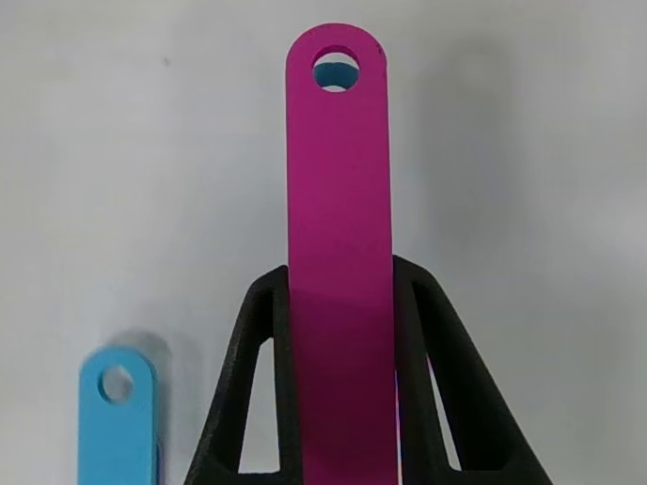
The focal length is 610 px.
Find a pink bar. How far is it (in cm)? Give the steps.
Location: (340, 294)
Edge pixels: (289, 303), (393, 300)
Size in pixels = sqrt((393 - 289)^2 + (303 - 300)^2) = 104 px
Physical size: about 2.0 cm
Distance from the camera = focal length * physical size / size in pixels = 610 * 2.0 / 104 = 11.7 cm
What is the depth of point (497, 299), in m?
0.154
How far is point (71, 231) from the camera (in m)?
0.170
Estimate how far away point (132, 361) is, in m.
0.154
